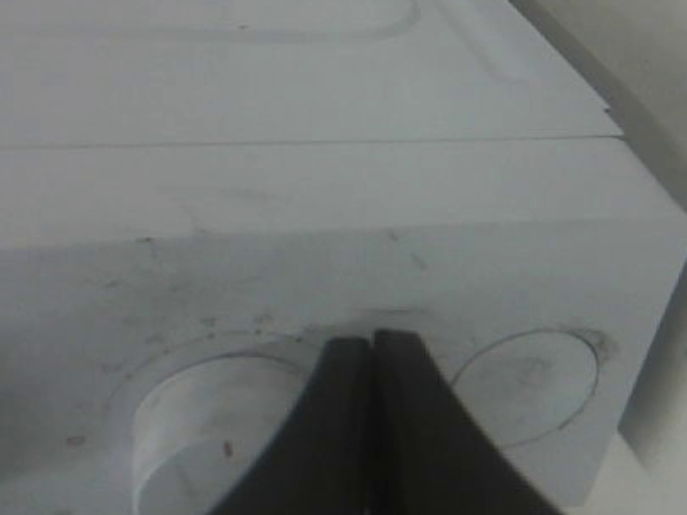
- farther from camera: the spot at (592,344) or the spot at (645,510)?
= spot at (645,510)
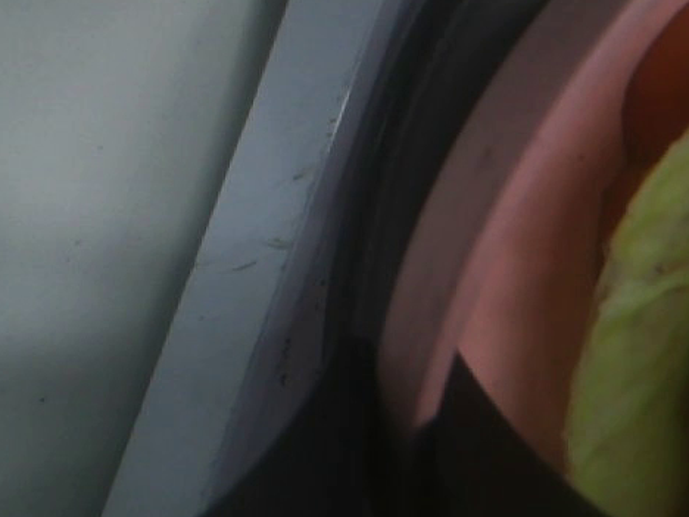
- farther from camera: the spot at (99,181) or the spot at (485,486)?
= spot at (99,181)
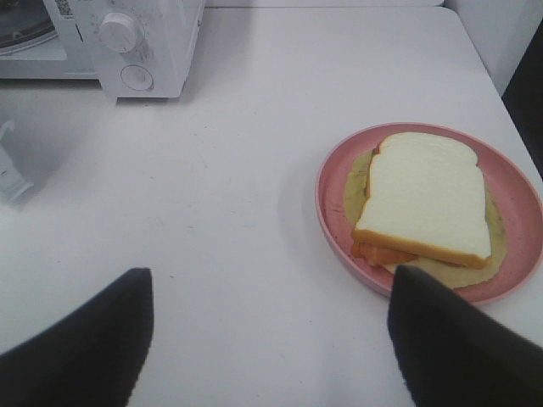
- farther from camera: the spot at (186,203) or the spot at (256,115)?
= spot at (256,115)
